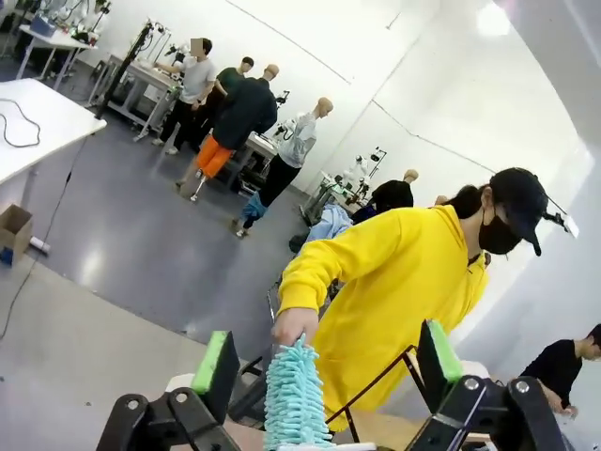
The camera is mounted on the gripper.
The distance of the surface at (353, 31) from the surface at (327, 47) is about 0.58 meters.
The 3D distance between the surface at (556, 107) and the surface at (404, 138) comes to 3.09 meters.
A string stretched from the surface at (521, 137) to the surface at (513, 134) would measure 0.17 meters.
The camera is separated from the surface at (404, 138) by 5.94 meters.
